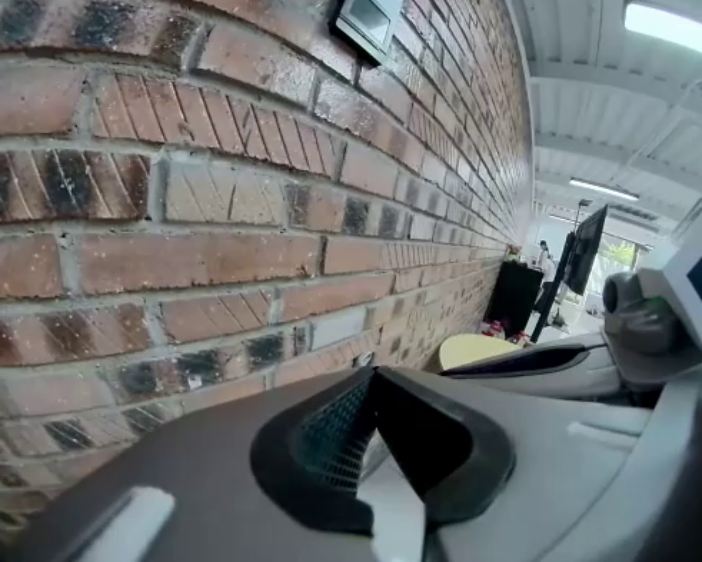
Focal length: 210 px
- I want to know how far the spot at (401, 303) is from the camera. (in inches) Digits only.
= 18.9
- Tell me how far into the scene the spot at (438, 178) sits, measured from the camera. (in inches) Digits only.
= 16.1
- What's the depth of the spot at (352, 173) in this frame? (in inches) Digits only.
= 10.1
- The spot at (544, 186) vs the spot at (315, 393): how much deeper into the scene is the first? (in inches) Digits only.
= 106.7
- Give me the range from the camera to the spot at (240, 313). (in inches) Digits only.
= 8.7
